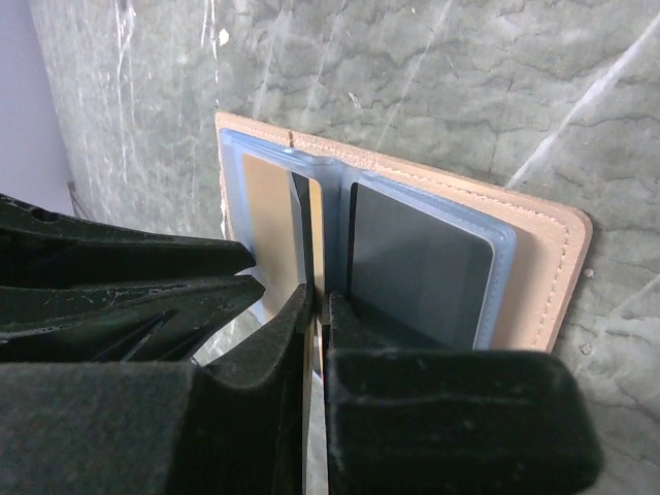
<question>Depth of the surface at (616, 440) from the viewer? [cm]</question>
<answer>9.1 centimetres</answer>
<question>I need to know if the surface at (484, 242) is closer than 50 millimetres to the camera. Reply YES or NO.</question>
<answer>NO</answer>
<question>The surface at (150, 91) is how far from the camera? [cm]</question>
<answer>26.0 centimetres</answer>
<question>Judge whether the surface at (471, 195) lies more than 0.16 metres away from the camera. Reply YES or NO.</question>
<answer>NO</answer>
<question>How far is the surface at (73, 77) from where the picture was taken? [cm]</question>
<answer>42.2 centimetres</answer>
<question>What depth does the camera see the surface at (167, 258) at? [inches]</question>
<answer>6.7 inches</answer>
